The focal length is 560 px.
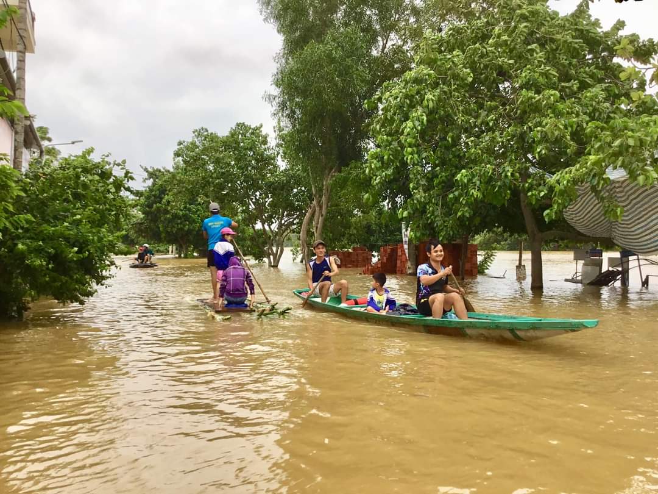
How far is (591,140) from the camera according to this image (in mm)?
11836

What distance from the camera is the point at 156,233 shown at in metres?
48.1

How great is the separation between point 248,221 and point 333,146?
12463 millimetres

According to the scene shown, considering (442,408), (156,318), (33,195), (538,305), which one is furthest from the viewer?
(538,305)

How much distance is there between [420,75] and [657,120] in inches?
228

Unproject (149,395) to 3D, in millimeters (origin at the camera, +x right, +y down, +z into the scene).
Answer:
(-1690, 1398, 5309)

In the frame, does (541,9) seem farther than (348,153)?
No

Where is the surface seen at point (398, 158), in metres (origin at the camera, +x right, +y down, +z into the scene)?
(1.91, -2.45, 15.60)

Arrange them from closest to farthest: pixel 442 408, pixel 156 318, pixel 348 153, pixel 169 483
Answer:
pixel 169 483 < pixel 442 408 < pixel 156 318 < pixel 348 153

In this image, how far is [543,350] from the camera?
744 cm

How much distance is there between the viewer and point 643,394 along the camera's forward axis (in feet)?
17.7

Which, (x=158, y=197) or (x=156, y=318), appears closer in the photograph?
(x=156, y=318)

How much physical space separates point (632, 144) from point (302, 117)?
14990mm

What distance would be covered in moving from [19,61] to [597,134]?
12028mm

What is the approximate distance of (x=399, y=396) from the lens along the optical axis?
5.28 metres

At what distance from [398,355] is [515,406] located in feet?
7.86

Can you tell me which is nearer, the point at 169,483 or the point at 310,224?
the point at 169,483

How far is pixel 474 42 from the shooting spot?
16.2 meters

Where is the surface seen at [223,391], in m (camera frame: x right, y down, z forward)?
(-1.02, 1.40, 5.46)

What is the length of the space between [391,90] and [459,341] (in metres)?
9.32

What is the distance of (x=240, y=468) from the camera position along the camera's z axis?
3.64 m

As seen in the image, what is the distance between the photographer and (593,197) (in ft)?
43.1

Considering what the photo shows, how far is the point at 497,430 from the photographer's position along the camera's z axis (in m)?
4.32
